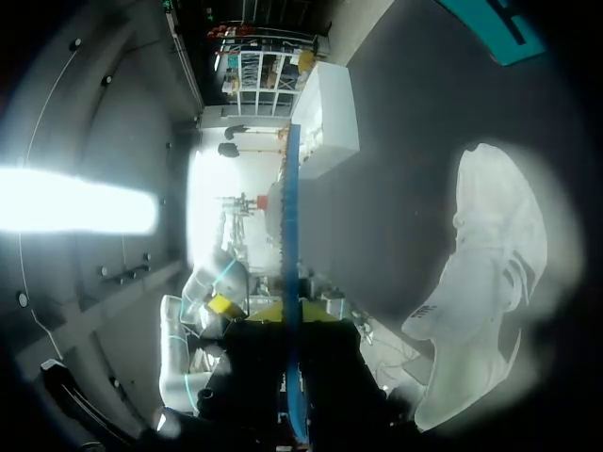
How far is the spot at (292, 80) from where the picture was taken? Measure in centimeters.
332.8 cm
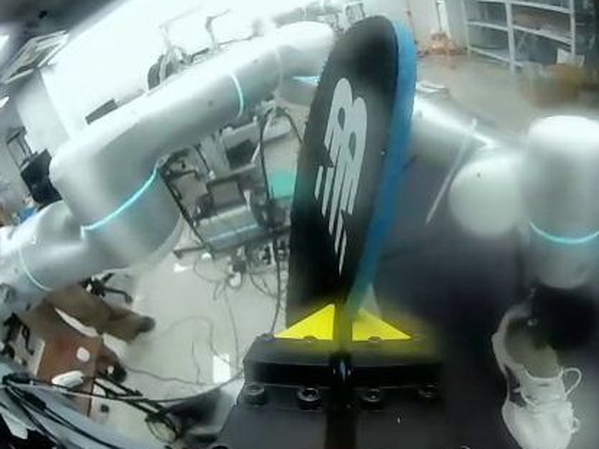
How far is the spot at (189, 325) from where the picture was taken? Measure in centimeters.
179.4 cm
